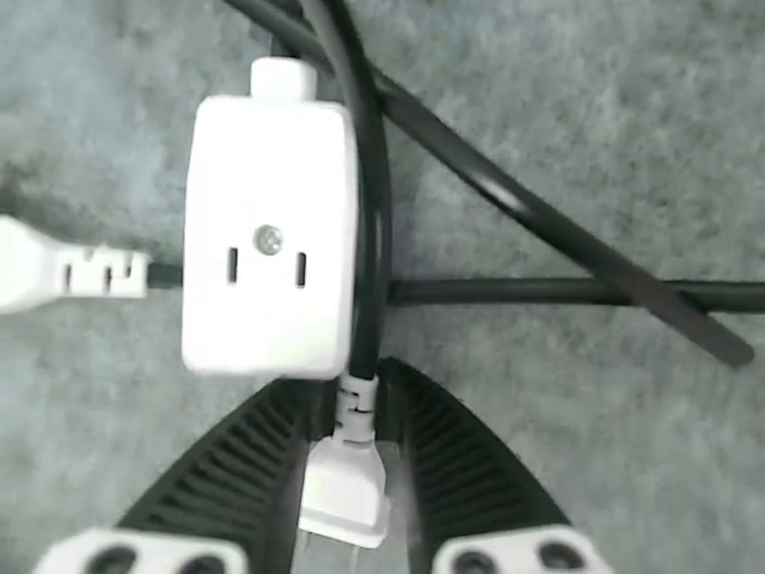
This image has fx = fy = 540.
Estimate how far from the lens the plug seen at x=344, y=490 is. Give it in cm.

12.1

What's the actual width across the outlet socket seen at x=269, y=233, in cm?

3.0

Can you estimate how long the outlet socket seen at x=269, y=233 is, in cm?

4.9

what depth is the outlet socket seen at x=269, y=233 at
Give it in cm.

9.6

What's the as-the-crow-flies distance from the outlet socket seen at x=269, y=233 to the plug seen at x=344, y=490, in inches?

2.4

